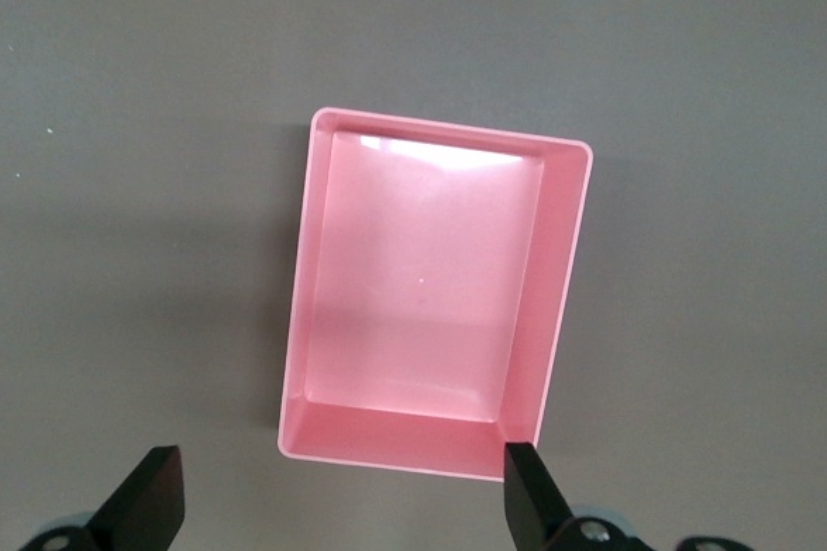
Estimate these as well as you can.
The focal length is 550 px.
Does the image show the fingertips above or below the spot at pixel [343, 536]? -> above
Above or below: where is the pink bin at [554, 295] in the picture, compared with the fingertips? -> above
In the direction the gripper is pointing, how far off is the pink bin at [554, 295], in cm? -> 33.5
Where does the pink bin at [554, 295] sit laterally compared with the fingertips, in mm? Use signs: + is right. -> 175
